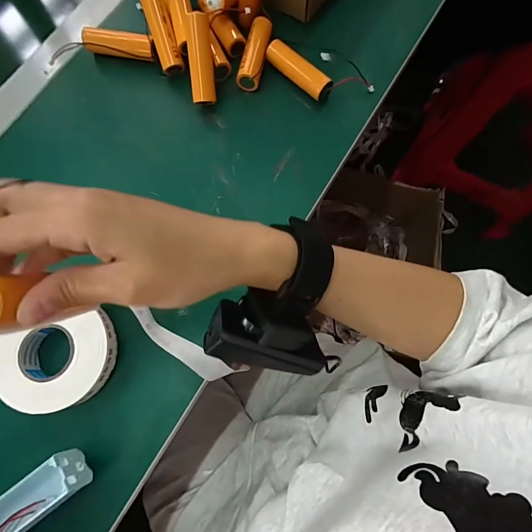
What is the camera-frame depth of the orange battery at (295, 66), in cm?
32.9
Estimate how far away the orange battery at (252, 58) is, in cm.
33.3
